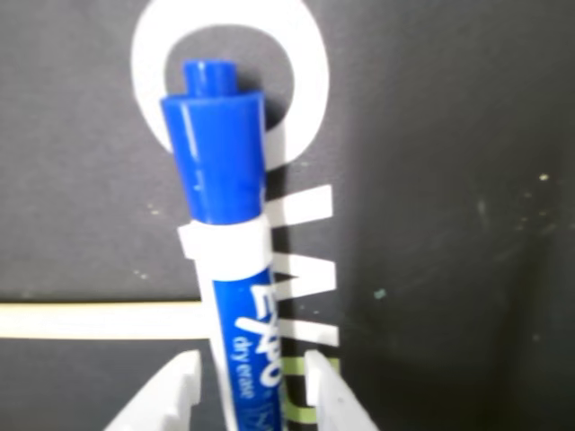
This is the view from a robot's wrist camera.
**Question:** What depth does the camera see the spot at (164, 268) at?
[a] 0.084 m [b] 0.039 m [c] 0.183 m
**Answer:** a

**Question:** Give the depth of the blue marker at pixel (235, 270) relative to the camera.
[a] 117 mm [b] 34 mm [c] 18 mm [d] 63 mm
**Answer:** d

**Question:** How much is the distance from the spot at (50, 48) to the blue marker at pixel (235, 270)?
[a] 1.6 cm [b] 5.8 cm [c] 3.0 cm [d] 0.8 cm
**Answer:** b

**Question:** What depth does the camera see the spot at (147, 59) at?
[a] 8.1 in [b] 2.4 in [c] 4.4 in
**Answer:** b

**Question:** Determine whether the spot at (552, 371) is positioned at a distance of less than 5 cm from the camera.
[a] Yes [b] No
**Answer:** b

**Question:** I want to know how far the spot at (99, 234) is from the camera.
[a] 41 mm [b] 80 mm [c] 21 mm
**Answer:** b

